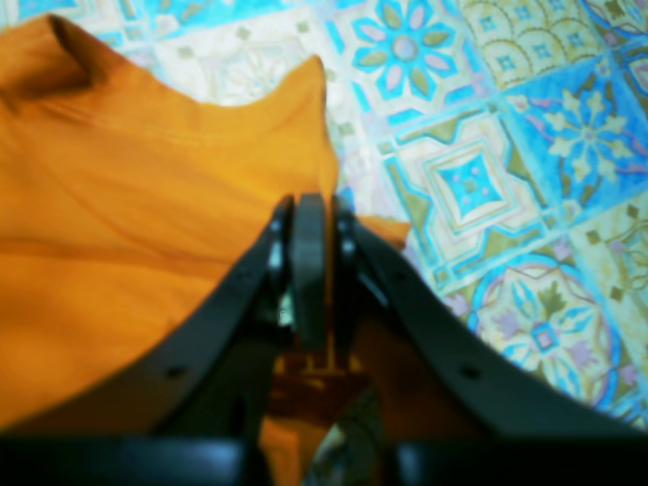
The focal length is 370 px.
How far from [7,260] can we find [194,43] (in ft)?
0.45

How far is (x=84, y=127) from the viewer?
156 millimetres

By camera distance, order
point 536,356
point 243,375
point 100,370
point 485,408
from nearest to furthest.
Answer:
point 485,408, point 243,375, point 100,370, point 536,356

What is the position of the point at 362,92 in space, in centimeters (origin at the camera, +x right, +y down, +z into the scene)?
(2.1, -8.5, 20.8)

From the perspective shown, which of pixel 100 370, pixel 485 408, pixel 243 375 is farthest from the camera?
pixel 100 370

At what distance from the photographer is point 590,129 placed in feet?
0.77

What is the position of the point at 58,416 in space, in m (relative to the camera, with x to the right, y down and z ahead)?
(-0.035, 0.023, 0.047)

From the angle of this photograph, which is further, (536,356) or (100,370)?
(536,356)

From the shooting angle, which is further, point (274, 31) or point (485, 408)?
point (274, 31)

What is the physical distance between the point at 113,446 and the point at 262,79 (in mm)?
195

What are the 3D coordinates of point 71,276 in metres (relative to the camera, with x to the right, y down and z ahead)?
(-0.099, 0.013, 0.143)

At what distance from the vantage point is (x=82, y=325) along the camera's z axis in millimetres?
140

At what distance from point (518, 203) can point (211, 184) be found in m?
0.17

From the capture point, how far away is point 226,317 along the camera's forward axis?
7.1cm

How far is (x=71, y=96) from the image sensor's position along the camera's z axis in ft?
0.51

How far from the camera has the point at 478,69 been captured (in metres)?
0.23

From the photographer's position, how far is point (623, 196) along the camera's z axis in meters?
0.23

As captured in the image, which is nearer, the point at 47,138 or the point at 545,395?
the point at 545,395

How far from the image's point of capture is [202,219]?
0.498ft

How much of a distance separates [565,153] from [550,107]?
0.03 m

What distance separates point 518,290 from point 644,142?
144mm

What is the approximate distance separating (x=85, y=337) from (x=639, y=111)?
34.1cm

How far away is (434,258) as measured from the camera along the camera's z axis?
193mm
